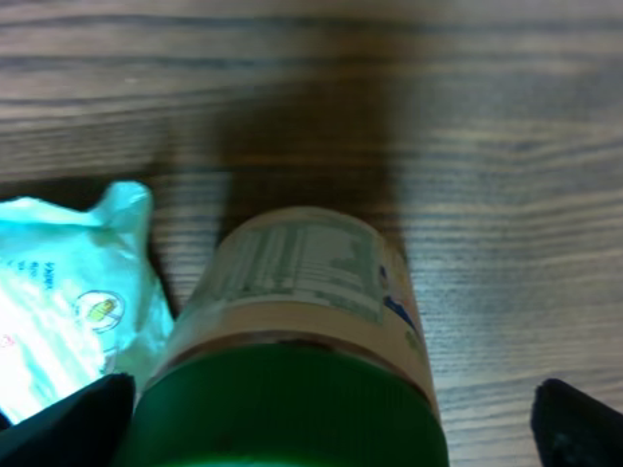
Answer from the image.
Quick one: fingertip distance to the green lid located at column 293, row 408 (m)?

0.033

